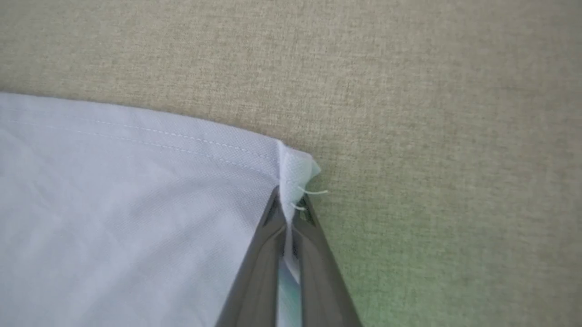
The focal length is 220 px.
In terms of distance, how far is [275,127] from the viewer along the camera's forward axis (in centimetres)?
10.8

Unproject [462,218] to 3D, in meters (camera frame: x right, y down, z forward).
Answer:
(0.075, 0.024, 0.096)

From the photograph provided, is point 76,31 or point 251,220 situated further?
point 76,31

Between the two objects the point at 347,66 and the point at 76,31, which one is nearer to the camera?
the point at 347,66

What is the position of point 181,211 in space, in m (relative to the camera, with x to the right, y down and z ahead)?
(-0.051, 0.023, 0.105)

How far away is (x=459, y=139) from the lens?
100 millimetres

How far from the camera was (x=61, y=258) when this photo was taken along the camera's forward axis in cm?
10.7

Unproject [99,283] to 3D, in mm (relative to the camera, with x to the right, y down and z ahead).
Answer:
(-91, 58, 104)

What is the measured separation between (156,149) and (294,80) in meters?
0.077

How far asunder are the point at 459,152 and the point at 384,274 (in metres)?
0.064

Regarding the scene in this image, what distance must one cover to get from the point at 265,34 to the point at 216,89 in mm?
39

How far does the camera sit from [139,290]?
101 mm

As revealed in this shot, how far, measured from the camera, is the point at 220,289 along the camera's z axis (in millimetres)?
97

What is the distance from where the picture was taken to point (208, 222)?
103 mm

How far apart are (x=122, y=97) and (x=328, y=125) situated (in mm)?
111

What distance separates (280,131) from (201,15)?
8.4cm

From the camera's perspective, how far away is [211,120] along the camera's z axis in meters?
0.112

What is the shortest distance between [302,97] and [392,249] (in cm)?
8.0

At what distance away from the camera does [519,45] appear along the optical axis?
0.343 feet

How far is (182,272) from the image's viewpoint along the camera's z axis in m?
0.100
